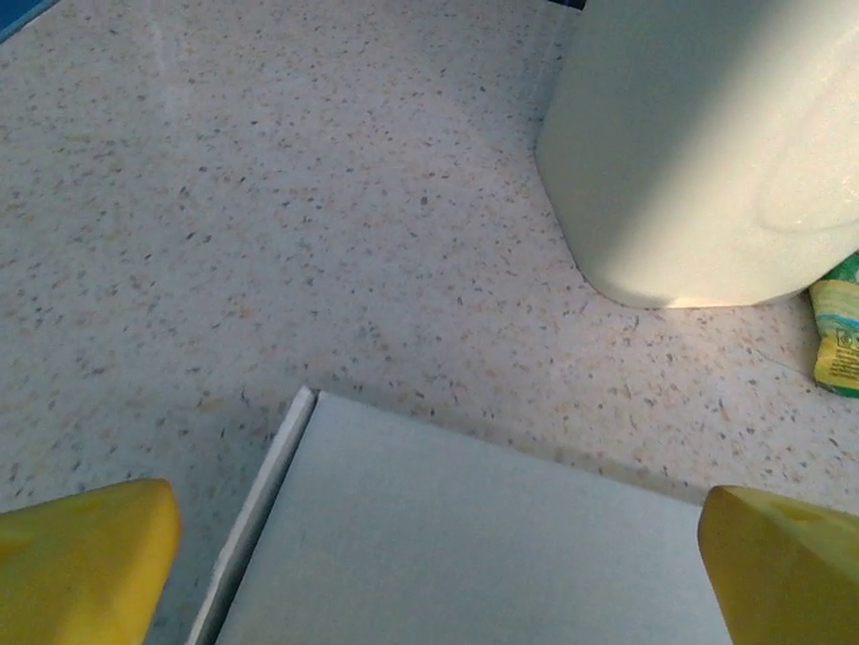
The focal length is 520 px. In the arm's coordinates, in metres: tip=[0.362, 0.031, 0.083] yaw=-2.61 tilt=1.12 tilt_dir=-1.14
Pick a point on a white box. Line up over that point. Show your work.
White box: at (470, 539)
Going straight down, the gripper lands at: (389, 585)
Gap right in the picture ≈ 0.024 m
Gap up in the picture ≈ 0.014 m
Picture right, in the arm's axes = (cos(yaw), sin(yaw)) = (cos(-2.61), sin(-2.61)) = (-0.862, -0.507)
Picture up, in the arm's axes = (-sin(yaw), cos(yaw)) = (0.507, -0.862)
Move = gap right × picture right + gap up × picture up = 0.024 × (-0.862, -0.507) + 0.014 × (0.507, -0.862) = (-0.014, -0.024) m
Goal = tip + move = (0.362, 0.031) + (-0.014, -0.024) = (0.348, 0.007) m
Distance to move = √((-0.014)² + (-0.024)²) = 0.028 m
Lined up to begin with (within 0.02 m)? 0.028 ≥ 0.02, so no
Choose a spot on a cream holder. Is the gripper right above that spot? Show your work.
Cream holder: at (712, 135)
Going straight down, the gripper lands at: (389, 585)
Gap right in the picture ≈ 0.082 m
Gap up in the picture ≈ 0.112 m
Picture right, in the arm's axes = (cos(yaw), sin(yaw)) = (cos(-2.61), sin(-2.61)) = (-0.862, -0.507)
Picture up, in the arm's axes = (-sin(yaw), cos(yaw)) = (0.507, -0.862)
Move = gap right × picture right + gap up × picture up = 0.082 × (-0.862, -0.507) + 0.112 × (0.507, -0.862) = (-0.014, -0.138) m
Goal = tip + move = (0.362, 0.031) + (-0.014, -0.138) = (0.348, -0.107) m
Distance to move = √((-0.014)² + (-0.138)²) = 0.139 m
Lined up (within 0.02 m)? 0.139 ≥ 0.02, so no
